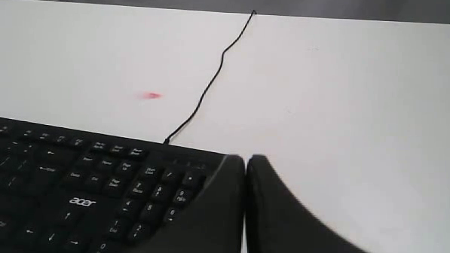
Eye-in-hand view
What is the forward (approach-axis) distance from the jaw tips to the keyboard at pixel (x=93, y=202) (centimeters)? 14.7
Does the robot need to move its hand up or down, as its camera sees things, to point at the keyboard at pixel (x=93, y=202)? down
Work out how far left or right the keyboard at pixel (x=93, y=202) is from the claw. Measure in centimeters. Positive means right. -11.6
